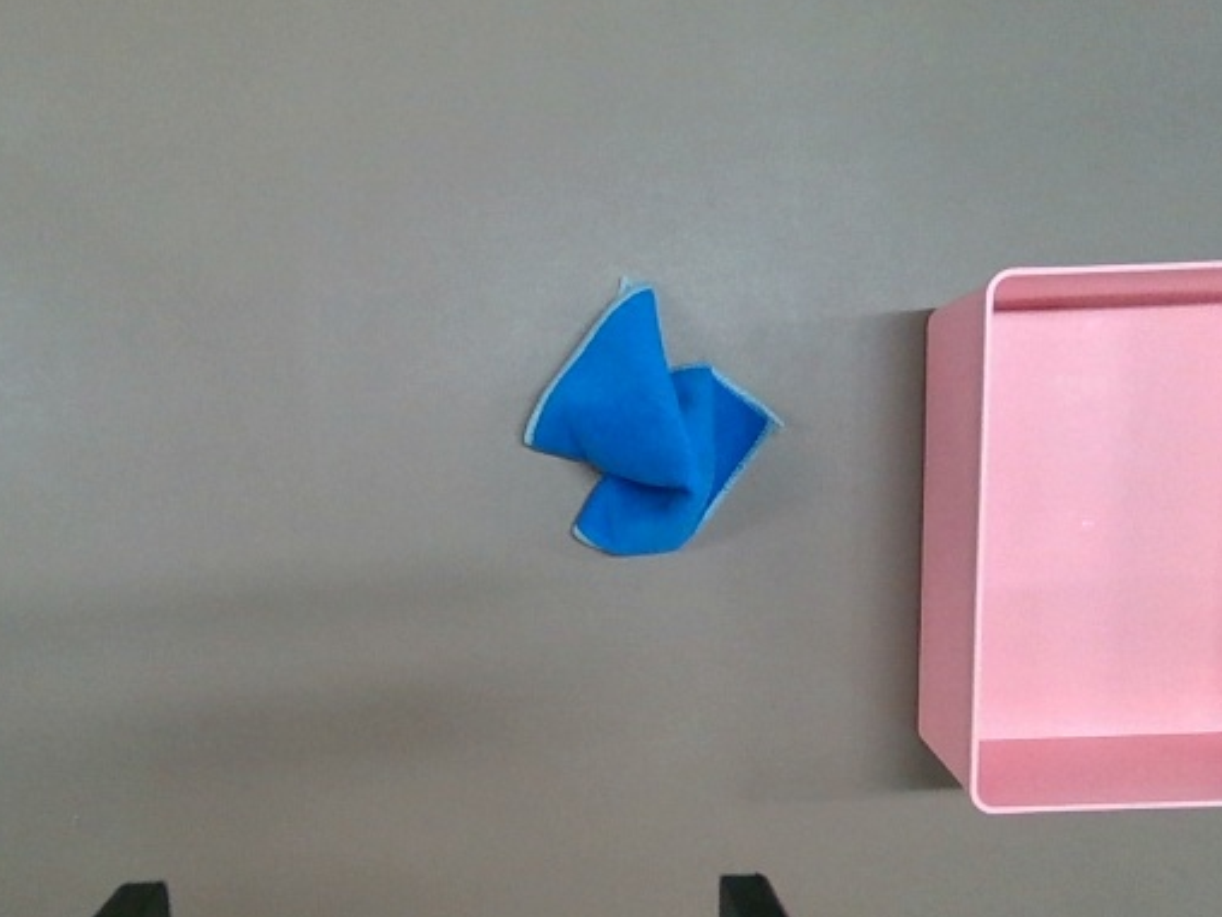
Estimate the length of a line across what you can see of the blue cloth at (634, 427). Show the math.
Physical span ≈ 13.8 cm
Edge pixels: (561, 372), (722, 494)
Span in the image = √((722 − 561)² + (494 − 372)²) = 202 px
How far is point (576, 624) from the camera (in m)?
0.653
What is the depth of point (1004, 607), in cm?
64.5
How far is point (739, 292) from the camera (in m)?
0.621
